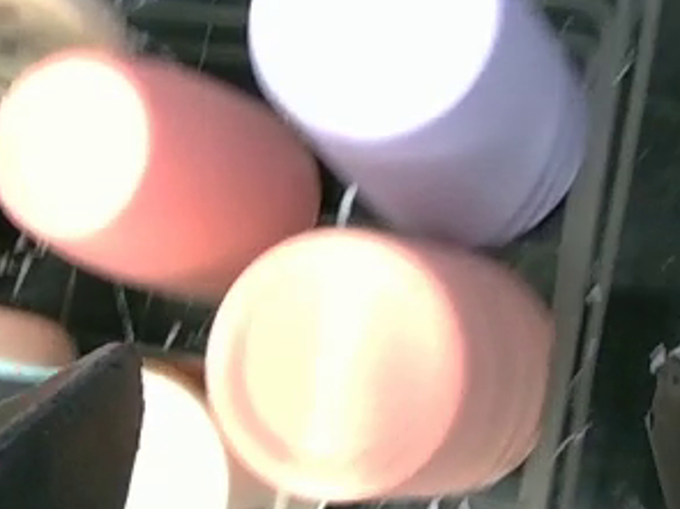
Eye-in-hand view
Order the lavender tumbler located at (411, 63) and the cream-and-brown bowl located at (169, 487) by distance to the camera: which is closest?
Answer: The lavender tumbler
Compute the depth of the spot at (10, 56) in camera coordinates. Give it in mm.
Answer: 340 mm
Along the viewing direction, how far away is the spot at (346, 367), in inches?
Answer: 7.7 in
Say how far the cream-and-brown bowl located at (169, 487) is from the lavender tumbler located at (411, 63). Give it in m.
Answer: 0.135 m
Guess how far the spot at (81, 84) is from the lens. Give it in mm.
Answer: 252 mm
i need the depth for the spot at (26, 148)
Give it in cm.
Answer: 25.4 cm
